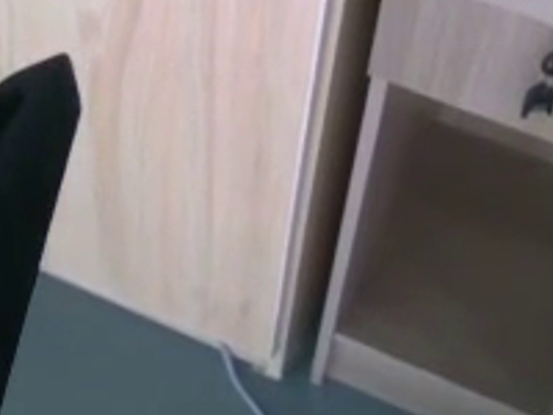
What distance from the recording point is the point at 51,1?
74.1 cm

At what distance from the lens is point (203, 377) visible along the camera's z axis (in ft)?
3.521

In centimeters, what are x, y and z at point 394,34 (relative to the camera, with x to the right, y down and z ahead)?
(8.4, -12.3, 64.5)

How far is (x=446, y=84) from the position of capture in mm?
658

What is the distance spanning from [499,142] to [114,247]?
50.1 cm

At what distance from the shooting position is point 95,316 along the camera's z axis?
3.629 feet

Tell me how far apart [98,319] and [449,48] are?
2.039 feet

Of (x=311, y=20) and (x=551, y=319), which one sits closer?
(x=311, y=20)

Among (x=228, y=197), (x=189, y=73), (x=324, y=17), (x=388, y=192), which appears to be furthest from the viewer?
(x=388, y=192)

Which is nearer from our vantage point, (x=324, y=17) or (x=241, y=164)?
(x=324, y=17)

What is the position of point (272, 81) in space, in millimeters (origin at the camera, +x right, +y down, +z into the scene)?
(-3, -98, 710)

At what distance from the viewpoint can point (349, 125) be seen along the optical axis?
0.801 metres

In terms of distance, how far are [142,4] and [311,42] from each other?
5.46 inches

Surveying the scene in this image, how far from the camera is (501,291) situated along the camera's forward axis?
1.039 meters

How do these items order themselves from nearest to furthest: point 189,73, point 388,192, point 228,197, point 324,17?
point 324,17, point 189,73, point 228,197, point 388,192

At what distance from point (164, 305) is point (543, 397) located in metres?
0.414

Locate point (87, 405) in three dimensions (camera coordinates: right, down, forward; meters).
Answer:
(-0.206, 0.215, 1.048)

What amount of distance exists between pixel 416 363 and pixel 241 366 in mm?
211

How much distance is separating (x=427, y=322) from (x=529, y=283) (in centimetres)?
13.4

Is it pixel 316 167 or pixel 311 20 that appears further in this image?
pixel 316 167

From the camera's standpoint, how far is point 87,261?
3.330ft

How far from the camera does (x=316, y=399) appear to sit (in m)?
1.068

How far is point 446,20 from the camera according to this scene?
0.614 meters
